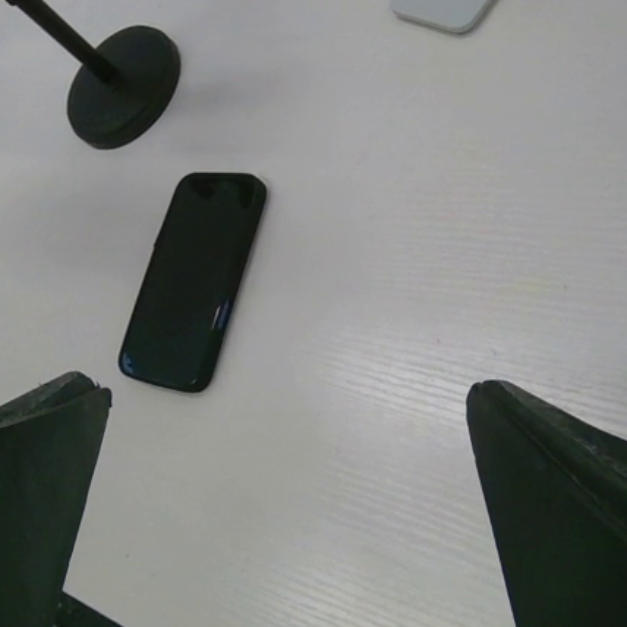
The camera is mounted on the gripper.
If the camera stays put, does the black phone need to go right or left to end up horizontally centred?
right

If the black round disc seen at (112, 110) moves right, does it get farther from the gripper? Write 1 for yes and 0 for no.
0

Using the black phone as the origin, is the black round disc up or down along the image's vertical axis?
up

